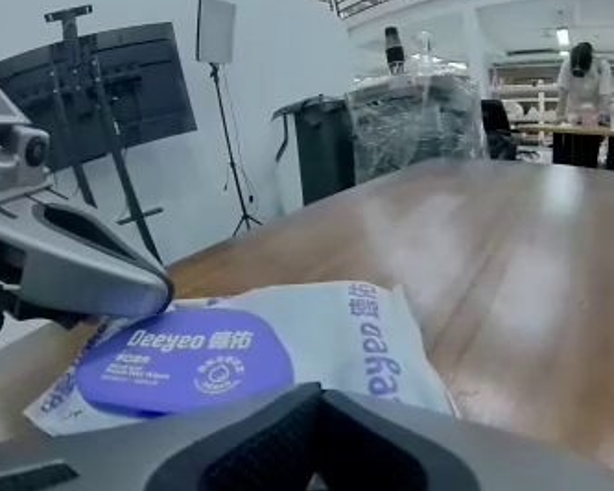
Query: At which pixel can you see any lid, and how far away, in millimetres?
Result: (187,355), 128 mm
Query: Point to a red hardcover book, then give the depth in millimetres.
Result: I don't see a red hardcover book.
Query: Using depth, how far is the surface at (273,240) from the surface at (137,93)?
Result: About 1487 mm.
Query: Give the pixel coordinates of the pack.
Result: (371,331)
